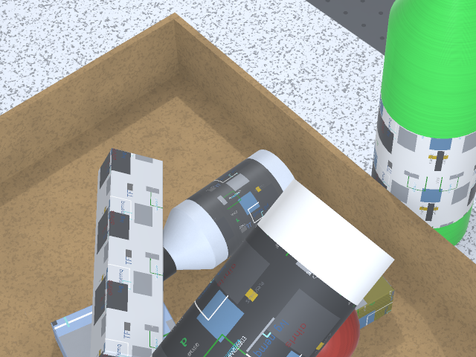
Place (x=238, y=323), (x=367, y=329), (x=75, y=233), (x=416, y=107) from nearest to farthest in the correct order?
(x=238, y=323) < (x=416, y=107) < (x=367, y=329) < (x=75, y=233)

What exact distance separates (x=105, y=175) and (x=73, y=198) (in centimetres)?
10.1

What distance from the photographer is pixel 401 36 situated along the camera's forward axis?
789mm

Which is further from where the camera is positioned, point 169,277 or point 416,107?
point 169,277

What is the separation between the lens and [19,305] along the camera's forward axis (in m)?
0.934

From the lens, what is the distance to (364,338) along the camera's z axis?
907 mm

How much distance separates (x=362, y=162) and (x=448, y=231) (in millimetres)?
121

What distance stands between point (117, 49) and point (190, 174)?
0.428 ft

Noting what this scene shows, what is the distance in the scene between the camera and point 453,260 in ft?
2.866

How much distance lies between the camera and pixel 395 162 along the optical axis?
2.887ft

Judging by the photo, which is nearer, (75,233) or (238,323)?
(238,323)

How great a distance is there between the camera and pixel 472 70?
0.781m

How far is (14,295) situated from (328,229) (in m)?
0.332

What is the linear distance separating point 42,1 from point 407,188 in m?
0.474

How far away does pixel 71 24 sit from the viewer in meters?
1.144

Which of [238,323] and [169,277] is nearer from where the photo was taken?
[238,323]

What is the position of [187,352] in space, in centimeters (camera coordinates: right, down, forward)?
(-3.3, 11.4, 73.9)

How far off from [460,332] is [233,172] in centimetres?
22.6

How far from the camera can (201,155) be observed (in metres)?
1.029

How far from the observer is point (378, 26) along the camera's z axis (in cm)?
210.9

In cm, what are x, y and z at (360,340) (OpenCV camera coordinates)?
(9.9, 13.0, 90.6)

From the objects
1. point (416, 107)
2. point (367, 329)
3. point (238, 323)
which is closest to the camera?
point (238, 323)

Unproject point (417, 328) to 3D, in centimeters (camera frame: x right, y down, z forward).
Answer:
(14.6, 12.1, 91.1)
